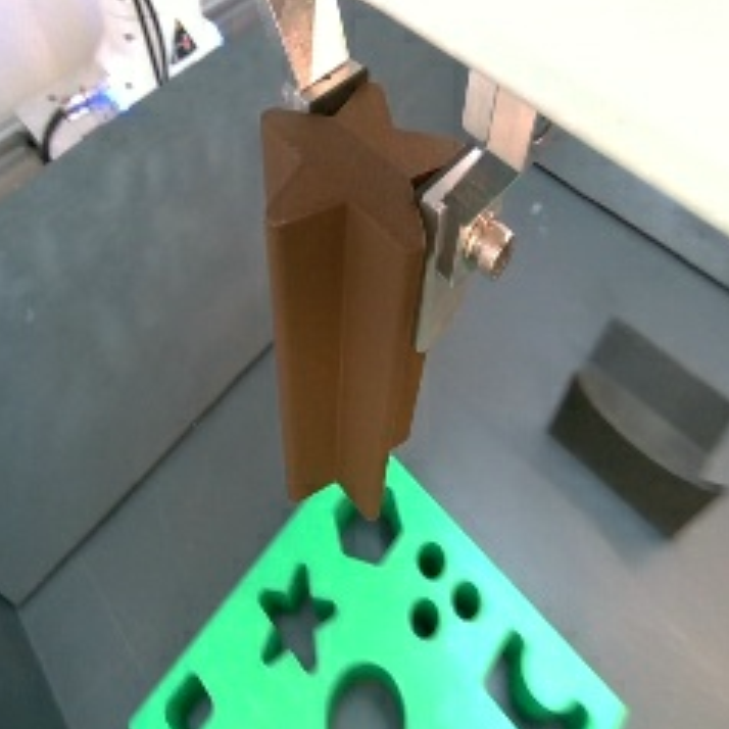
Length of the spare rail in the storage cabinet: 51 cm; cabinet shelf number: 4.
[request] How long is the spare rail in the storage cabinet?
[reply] The spare rail is 51 cm long.
[request] From this vantage point, how far off is the dark fixture at (647, 415), in inches? Answer in JSON.
[reply] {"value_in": 17.7}
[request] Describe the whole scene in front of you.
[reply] My metal gripper fingers hold a long brown block with a star-shaped cross-section. Below it is a bright green board with holes of various shapes, and to the right a dark block with a curved side rests on the grey surface. White equipment with black cables and a blue glow is visible at the upper left.
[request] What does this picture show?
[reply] A gripper is holding a brown star-shaped block above a green board with cut-out holes, with a dark block with a curved side lying nearby on a grey surface.
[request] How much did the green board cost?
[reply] I can't tell its price from the photo.
[request] Check if the green board at (234, 669) is closer to camera than the point at (366, 552). Answer in JSON.
[reply] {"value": true}
